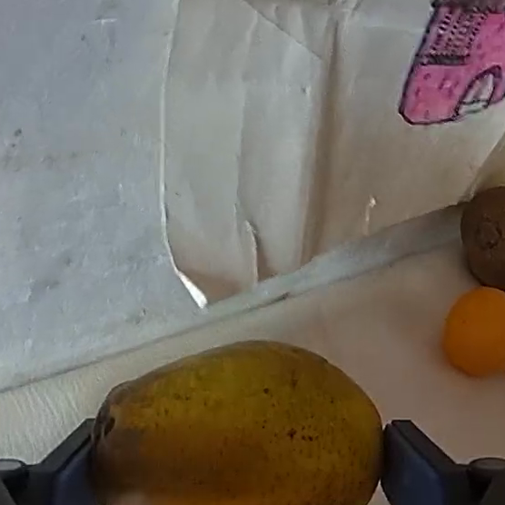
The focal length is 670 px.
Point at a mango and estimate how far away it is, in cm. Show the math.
Position in the image: (238, 454)
Endpoints: (95, 454), (381, 454)
Apparent span = 381 − 95 = 286 px
Physical span ≈ 5.6 cm
Depth = focal length × physical span / apparent span = 670 × 5.6 / 286 = 13.1 cm
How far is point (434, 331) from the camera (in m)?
0.265
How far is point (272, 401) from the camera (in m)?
0.126
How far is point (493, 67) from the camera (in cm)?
22.8
